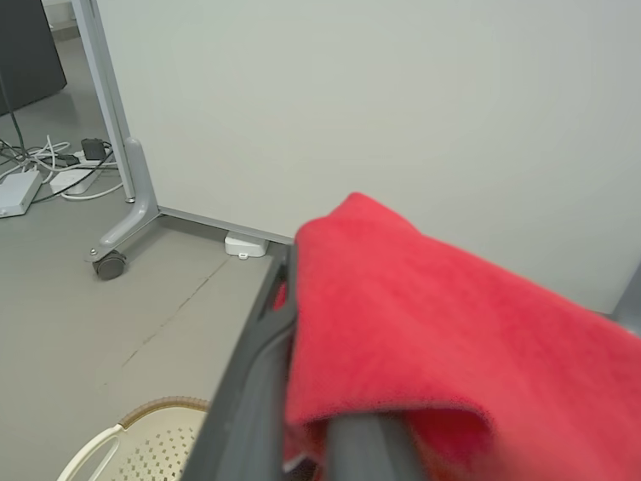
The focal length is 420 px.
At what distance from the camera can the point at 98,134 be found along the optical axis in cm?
150.8

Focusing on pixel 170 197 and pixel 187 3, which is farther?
pixel 170 197

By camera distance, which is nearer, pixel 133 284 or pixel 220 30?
pixel 220 30

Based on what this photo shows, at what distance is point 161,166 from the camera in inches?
33.99

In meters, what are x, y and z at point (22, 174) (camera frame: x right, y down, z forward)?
(-0.868, -0.191, 1.164)

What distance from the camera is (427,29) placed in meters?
0.540

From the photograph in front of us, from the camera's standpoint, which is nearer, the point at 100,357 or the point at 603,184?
the point at 603,184

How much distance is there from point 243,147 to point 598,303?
25.95 inches

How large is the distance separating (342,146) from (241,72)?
205 mm

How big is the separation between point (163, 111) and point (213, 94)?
128mm

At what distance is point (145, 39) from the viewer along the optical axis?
27.63 inches

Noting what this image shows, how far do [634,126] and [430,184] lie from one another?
27.0 centimetres

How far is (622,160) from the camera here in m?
0.545

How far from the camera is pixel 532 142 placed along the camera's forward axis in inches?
22.57

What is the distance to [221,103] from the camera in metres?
0.719

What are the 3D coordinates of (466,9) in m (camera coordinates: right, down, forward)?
(0.182, -0.289, 0.513)

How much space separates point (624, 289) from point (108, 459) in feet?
2.446

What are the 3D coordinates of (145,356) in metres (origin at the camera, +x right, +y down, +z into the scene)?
(-0.301, 0.198, 0.700)

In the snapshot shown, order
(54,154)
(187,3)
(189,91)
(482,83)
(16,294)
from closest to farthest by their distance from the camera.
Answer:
(482,83) → (187,3) → (189,91) → (16,294) → (54,154)

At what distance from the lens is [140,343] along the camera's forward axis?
720 millimetres

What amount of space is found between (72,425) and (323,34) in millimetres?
682

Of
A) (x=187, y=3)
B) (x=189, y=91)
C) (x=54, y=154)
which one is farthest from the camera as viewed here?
(x=54, y=154)

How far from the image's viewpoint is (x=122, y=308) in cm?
78.6
